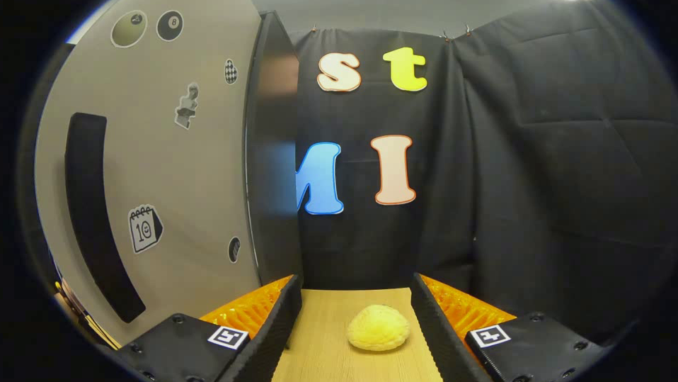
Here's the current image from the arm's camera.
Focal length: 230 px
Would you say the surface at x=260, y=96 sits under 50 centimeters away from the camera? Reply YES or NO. YES.
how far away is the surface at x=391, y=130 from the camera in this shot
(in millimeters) Approximately 803 millimeters.
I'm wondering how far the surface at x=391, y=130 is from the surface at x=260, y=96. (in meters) Approximately 0.565 meters.
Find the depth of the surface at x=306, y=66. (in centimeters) Approximately 79.8 centimeters.
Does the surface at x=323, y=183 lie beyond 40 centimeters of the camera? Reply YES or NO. YES.
